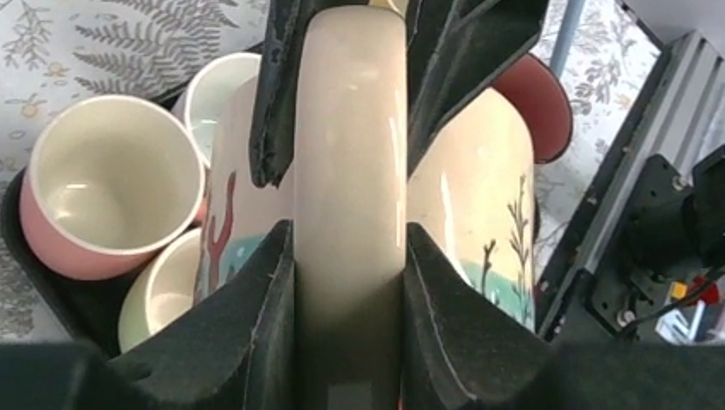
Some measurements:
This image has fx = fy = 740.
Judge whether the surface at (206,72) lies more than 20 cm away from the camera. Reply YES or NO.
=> YES
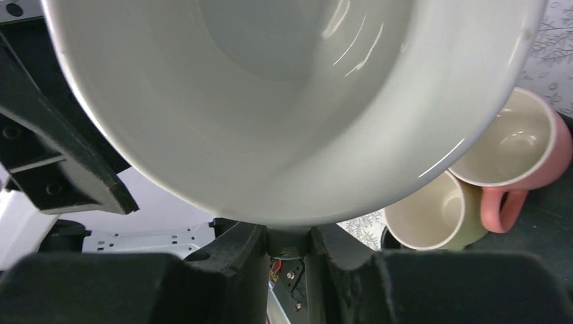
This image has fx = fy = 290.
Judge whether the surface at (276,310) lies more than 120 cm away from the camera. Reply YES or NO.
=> NO
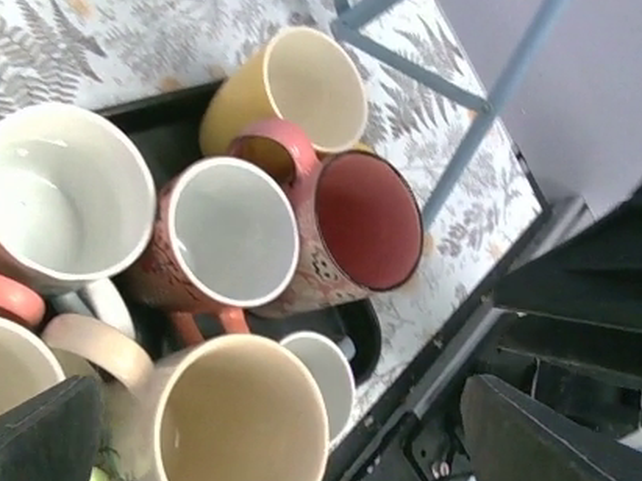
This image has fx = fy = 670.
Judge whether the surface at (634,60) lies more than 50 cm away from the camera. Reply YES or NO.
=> YES
